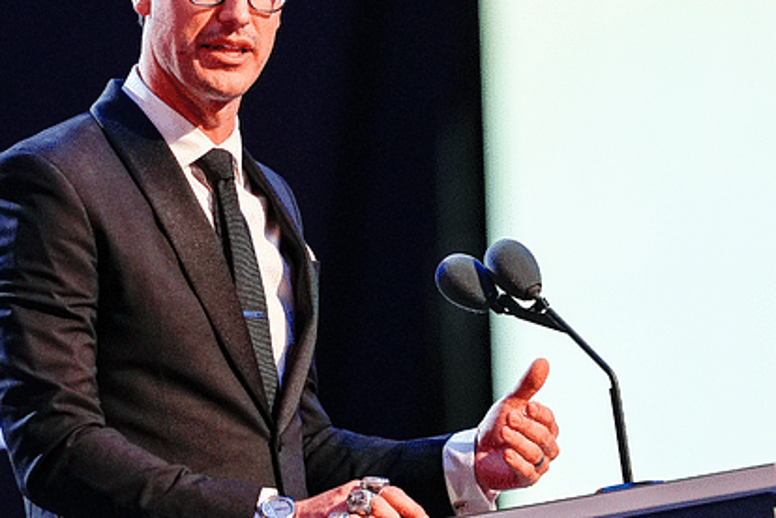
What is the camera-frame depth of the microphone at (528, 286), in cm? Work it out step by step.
Edges: (488, 247), (633, 473)
Real span across the line of sight ≈ 24.5 cm
Span in the image = sqrt((633 - 488)^2 + (473 - 247)^2) = 269 px
Focal length ≈ 6340 px
Distance from the camera = focal length * real span / span in the image = 6340 * 24.5 / 269 = 577.4 cm
